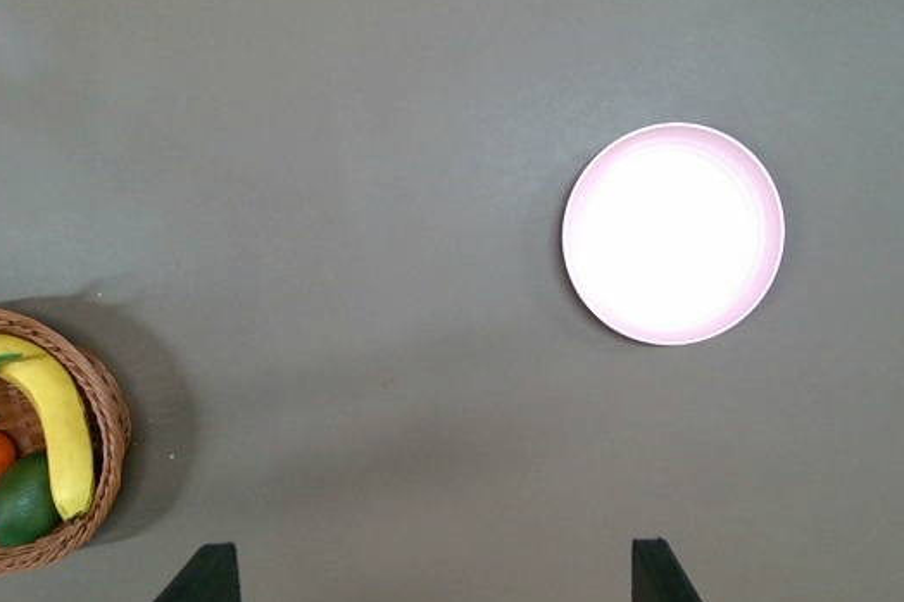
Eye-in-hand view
Measure the width of the pink plate from the image.
(A) 196 mm (B) 96 mm (C) 400 mm (D) 47 mm
(A) 196 mm

How far does the green fruit at (21, 514) lie from the point of view of this shot?
(A) 854 mm (B) 393 mm (C) 579 mm (D) 1259 mm
(C) 579 mm

Where along the depth axis is the banana, counting from the camera?
(A) 920 mm (B) 239 mm (C) 587 mm (D) 374 mm
(C) 587 mm

Tell me how far it is between the banana at (37, 375) and the pink plate at (673, 216).
(A) 1331 mm (B) 585 mm (C) 882 mm
(B) 585 mm

